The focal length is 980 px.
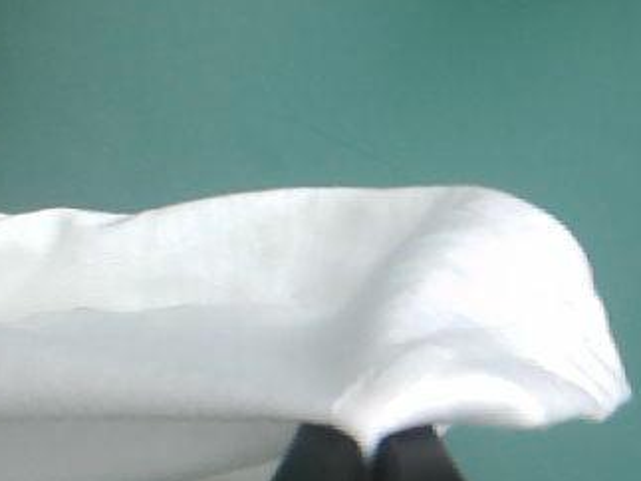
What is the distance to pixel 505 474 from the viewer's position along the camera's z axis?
1.024 ft

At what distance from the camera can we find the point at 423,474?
0.100 m

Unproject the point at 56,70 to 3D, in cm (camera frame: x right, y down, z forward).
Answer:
(-8.5, -5.5, 32.1)

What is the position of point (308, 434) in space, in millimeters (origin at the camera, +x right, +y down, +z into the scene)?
(-1, 22, 110)

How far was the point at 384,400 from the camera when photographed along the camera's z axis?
11.7 cm

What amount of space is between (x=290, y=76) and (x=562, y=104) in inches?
3.94

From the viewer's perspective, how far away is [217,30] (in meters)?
0.336

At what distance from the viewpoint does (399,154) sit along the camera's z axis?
336 millimetres

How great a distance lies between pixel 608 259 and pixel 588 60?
7.6cm

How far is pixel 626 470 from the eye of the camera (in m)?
0.320

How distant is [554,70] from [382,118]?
7.0 centimetres

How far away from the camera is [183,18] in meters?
0.335

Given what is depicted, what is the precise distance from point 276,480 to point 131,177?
0.749 feet

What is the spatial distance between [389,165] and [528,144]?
0.173 feet

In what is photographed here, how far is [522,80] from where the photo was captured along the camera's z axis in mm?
353

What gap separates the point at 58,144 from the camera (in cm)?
31.4

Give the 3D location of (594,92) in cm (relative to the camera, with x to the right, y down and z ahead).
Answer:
(10.1, -5.4, 35.7)

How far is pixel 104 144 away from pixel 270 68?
0.204 ft
